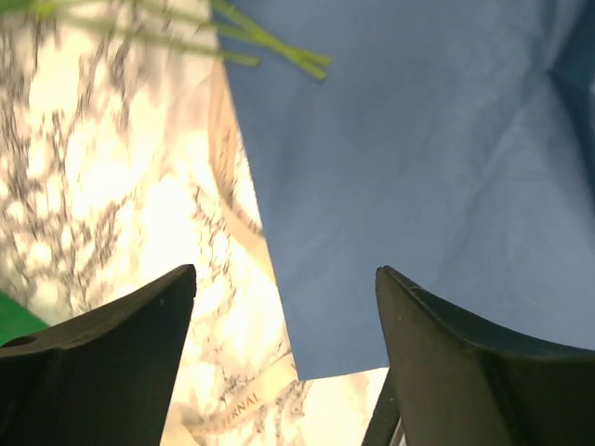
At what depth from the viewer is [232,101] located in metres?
0.308

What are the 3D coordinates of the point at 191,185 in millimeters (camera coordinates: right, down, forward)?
(-97, -38, 327)

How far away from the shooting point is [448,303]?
0.100 metres

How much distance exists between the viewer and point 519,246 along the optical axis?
13.07 inches

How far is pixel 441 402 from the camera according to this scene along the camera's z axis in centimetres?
8.4

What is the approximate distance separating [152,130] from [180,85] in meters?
0.046

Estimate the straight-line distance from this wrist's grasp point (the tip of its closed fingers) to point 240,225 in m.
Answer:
0.193

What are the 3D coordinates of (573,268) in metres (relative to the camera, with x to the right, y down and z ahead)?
(0.255, 0.039, 0.335)

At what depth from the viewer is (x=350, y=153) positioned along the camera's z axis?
1.040 feet

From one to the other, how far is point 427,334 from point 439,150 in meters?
0.258

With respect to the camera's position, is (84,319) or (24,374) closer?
(24,374)

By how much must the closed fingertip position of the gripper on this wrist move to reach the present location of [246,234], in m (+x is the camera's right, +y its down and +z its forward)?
(-0.043, -0.012, 0.188)

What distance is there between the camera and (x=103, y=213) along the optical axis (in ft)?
1.097

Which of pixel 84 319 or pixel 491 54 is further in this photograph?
pixel 491 54

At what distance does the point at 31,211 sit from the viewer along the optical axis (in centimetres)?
33.5

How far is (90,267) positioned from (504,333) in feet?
1.195

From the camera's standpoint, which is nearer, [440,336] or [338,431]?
[440,336]

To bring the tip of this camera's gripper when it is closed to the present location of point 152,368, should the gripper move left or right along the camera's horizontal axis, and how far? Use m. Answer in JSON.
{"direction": "left", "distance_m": 0.037}

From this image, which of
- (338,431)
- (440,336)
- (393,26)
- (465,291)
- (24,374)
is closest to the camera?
(24,374)

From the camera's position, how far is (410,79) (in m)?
0.301

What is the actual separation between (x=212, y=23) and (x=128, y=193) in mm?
163

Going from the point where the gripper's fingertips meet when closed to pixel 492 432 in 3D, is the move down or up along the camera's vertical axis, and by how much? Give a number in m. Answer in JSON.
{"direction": "down", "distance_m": 0.019}

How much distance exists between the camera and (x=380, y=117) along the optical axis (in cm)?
30.9

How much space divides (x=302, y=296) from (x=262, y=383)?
10.6 cm

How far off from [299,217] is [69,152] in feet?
0.702

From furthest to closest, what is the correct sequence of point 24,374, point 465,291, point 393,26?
point 465,291 → point 393,26 → point 24,374

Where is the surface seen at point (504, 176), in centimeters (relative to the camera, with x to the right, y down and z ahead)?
(18.0, -4.5, 31.8)
